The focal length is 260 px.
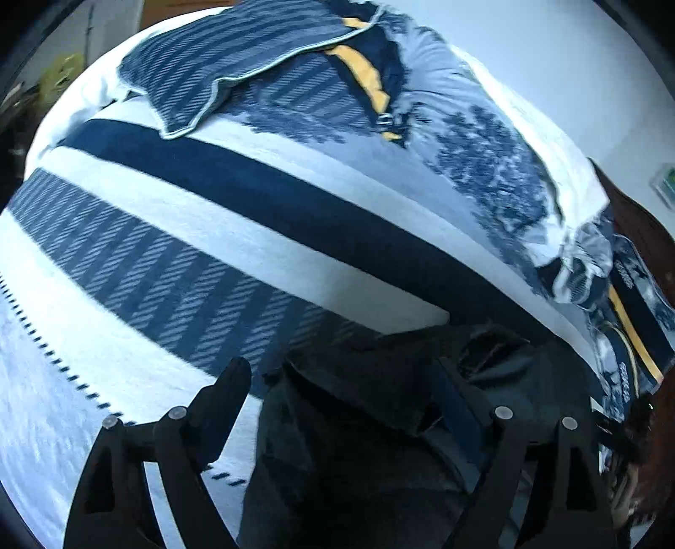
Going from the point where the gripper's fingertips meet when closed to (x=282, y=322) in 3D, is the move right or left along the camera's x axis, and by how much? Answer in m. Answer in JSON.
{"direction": "left", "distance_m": 0.046}

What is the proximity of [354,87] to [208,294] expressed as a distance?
45.0cm

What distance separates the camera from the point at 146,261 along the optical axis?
0.608ft

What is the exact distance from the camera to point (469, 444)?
7.2 centimetres

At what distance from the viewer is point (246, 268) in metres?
0.226

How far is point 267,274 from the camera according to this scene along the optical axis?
23.3cm

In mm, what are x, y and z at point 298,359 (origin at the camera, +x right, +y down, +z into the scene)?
(-30, 51, 187)

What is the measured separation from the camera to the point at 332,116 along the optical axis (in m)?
0.403

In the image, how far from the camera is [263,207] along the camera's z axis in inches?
10.89

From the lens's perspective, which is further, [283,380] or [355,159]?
[355,159]

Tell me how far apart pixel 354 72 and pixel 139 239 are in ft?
1.513

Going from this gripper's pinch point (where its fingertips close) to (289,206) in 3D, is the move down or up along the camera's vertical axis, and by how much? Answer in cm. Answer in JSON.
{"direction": "up", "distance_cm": 13.5}

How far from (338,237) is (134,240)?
224 millimetres

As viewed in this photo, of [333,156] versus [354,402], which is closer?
[354,402]

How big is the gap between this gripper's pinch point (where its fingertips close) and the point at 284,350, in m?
0.082

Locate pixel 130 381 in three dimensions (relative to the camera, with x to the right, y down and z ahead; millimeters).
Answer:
(-148, 64, 132)

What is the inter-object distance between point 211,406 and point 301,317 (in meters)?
0.148

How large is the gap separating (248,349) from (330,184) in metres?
0.263

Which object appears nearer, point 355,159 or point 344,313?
point 344,313

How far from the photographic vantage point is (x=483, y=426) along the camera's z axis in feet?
0.221

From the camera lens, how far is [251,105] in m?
0.331

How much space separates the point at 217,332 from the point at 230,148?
282 mm

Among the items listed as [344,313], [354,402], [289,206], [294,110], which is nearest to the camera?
[354,402]

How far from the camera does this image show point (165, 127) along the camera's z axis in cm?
27.6

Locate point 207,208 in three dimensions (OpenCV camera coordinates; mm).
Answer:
(-141, -90, 245)

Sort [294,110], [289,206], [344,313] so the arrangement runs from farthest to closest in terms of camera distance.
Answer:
1. [294,110]
2. [289,206]
3. [344,313]

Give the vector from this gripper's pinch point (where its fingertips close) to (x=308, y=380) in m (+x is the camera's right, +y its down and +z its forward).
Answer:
(-0.021, 0.028, 0.045)
